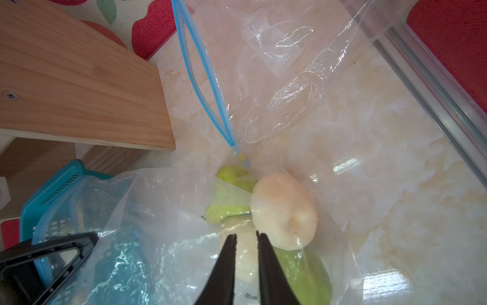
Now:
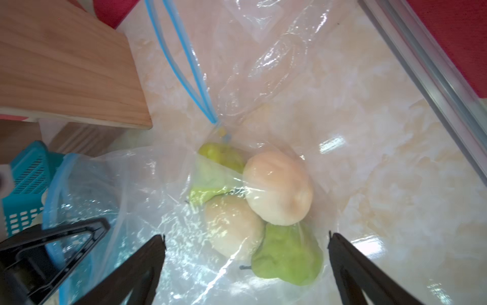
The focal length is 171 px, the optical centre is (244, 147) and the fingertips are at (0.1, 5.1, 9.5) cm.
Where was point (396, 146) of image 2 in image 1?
[417, 183]
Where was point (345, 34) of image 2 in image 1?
[362, 73]
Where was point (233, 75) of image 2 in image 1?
[253, 105]
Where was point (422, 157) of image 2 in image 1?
[446, 196]
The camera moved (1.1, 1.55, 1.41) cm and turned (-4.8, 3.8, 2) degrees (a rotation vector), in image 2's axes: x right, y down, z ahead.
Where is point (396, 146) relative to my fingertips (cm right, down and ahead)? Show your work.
In image 1: (417, 183)
Lens distortion: small, but non-square pixels can throw off triangulation
Depth ≈ 19.8 cm
Right of the camera = (x - centre x) × depth / focal length = (396 - 244) × 19.8 / 171 = 17.6 cm
Down from the camera = (y - centre y) × depth / focal length = (146 - 147) × 19.8 / 171 = -0.1 cm
From the fingertips = (right, down, depth) - fingertips = (17.6, -0.1, 19.8) - (0.1, 5.1, 9.5) = (17.5, -5.2, 10.3) cm
Would the fingertips close on that exact spot? no
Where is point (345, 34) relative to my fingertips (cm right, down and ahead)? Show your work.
In image 1: (362, 73)
Lens distortion: small, but non-square pixels can throw off triangulation
Depth ≈ 21.9 cm
Right of the camera ≈ 13.0 cm
Down from the camera ≈ -13.5 cm
From the fingertips = (right, down, depth) - fingertips = (13.0, -13.5, 21.9) - (0.1, 5.1, 9.5) = (12.9, -18.6, 12.4) cm
Would the fingertips close on that exact spot? no
